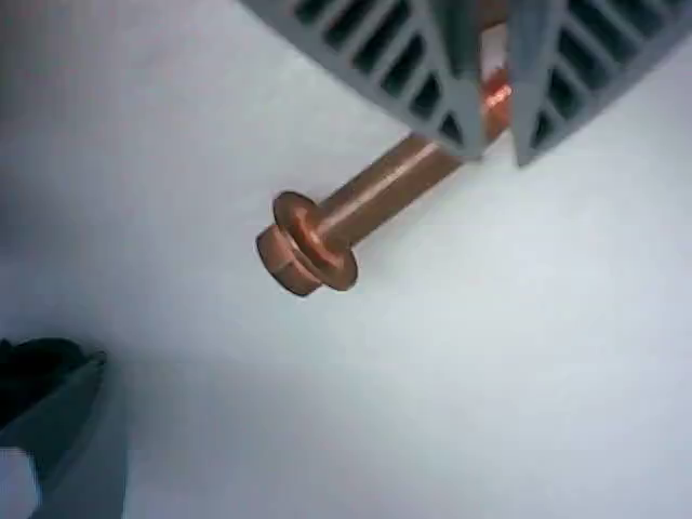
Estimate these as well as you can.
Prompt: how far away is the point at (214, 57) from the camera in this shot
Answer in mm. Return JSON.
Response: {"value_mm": 224}

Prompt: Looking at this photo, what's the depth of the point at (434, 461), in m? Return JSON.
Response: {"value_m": 0.167}

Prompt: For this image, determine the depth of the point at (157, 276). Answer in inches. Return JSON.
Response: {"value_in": 7.9}

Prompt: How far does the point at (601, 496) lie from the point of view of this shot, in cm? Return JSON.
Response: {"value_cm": 16.3}

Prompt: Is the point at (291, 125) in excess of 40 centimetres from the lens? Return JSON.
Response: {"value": false}

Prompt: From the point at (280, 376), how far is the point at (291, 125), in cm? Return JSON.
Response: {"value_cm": 11.4}

